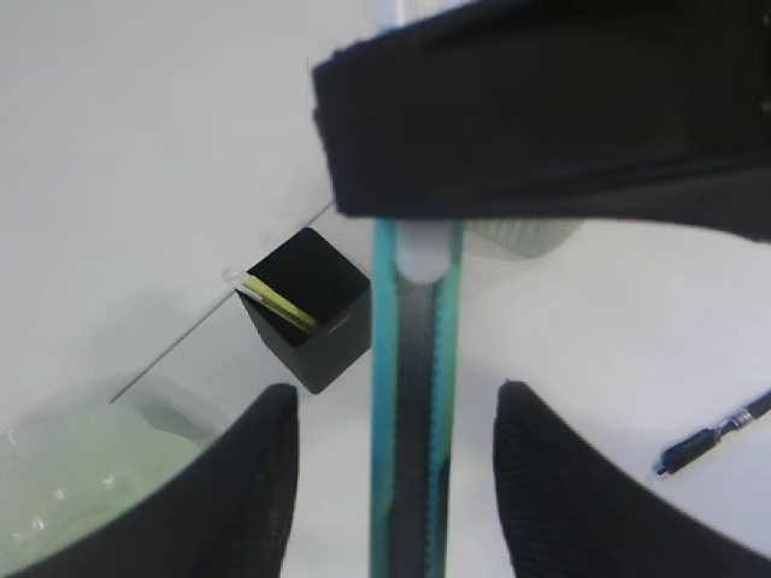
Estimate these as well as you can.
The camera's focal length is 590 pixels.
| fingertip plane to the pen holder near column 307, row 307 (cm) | 37.8 |
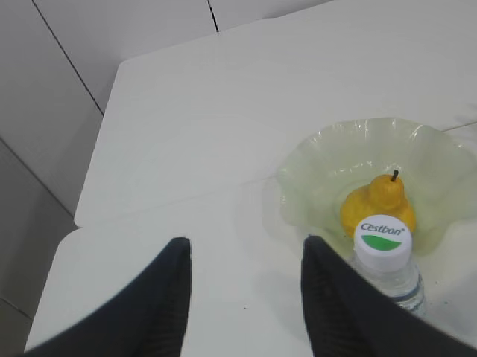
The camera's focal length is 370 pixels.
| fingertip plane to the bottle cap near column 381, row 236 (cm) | 8.6 |
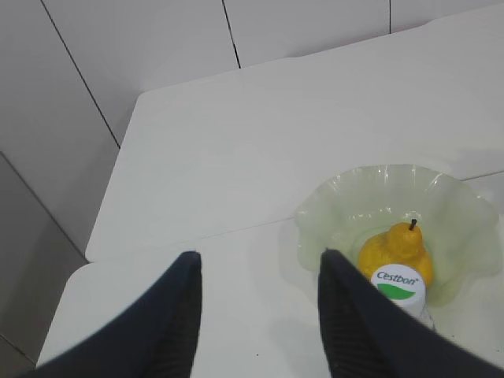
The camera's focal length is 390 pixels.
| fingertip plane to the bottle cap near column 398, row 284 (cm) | 9.9 |
